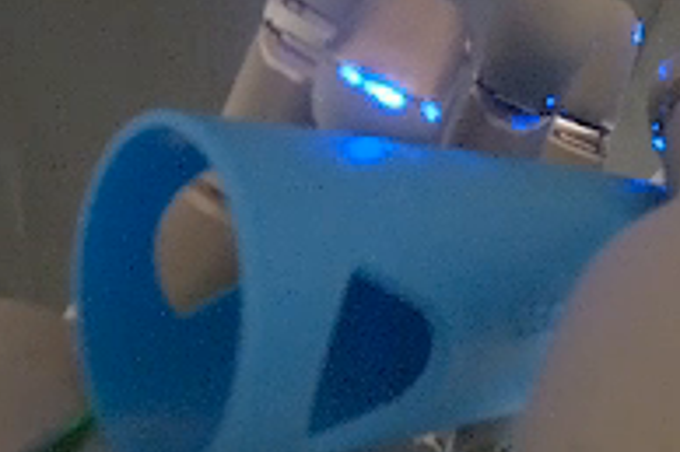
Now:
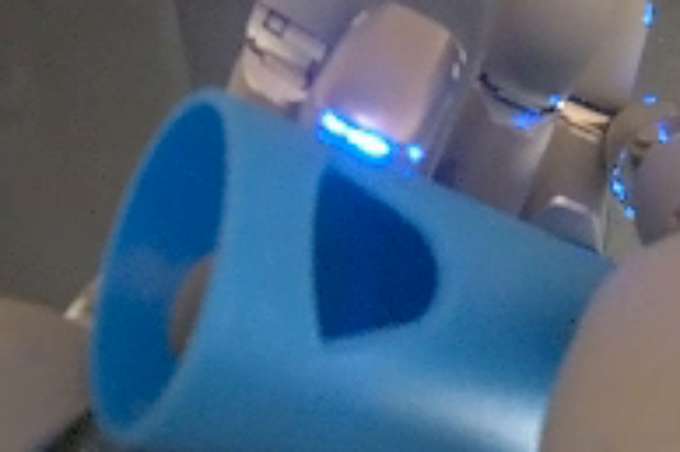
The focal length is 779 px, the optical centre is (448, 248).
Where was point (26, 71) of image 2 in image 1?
out of view
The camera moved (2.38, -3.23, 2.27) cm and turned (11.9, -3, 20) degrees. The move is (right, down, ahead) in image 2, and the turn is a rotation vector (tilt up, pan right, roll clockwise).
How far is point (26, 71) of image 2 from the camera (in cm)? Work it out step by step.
Same point in image 1: out of view, so can't triangulate
Depth by eye ~ 53.9 cm
